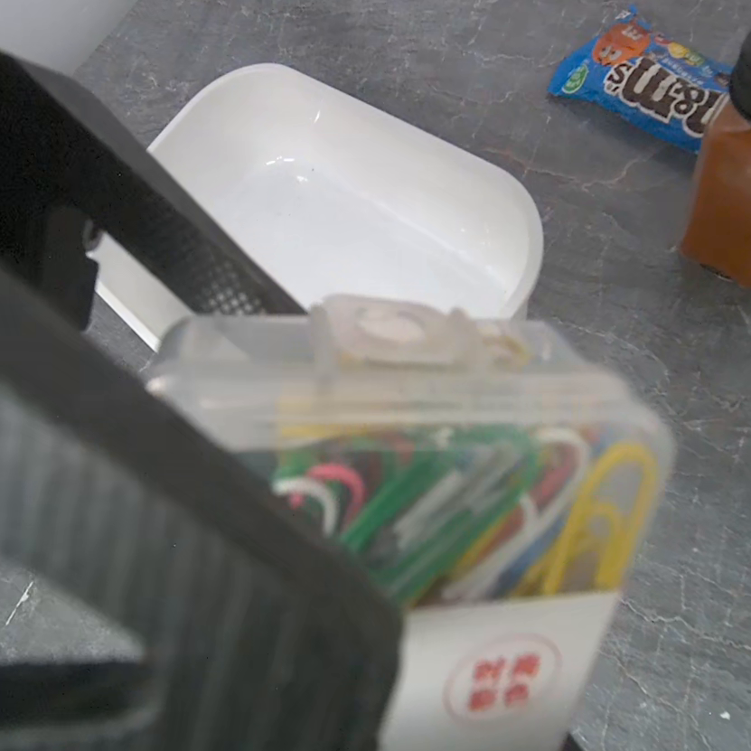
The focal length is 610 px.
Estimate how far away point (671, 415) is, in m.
0.277
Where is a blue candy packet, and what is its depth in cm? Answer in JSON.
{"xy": [631, 72], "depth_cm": 32.9}
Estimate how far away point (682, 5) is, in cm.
35.8
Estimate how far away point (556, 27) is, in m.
0.384
